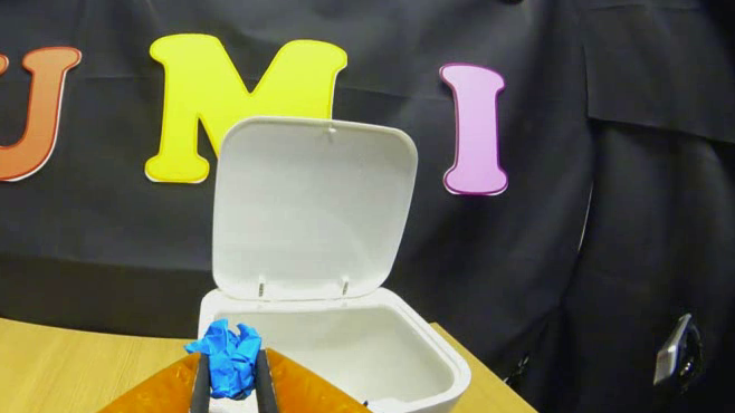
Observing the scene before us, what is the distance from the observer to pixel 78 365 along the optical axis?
390mm

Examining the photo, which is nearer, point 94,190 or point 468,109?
point 94,190

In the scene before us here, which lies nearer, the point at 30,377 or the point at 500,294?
the point at 30,377

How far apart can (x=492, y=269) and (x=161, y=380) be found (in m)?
0.777

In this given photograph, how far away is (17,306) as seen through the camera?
397 mm

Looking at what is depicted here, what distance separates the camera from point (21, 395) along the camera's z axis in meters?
0.263

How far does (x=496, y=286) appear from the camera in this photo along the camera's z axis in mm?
802

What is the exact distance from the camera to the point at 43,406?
0.888 feet

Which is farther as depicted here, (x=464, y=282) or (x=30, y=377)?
(x=464, y=282)

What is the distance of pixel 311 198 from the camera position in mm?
316

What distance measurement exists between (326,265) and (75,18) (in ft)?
1.926

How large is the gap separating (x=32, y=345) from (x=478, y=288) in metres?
0.917

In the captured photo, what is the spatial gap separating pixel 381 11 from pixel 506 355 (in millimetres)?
1017

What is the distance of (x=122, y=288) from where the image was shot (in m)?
0.491

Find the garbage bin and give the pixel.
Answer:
(420, 400)

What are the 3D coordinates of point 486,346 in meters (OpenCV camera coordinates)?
(0.347, 0.401, 0.855)

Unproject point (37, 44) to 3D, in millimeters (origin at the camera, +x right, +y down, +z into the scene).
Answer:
(-499, -321, 336)

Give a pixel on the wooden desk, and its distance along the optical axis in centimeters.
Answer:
(18, 387), 27.2 centimeters

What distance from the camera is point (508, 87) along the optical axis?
69.4cm

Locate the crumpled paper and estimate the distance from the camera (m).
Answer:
[226,355], 0.132 m
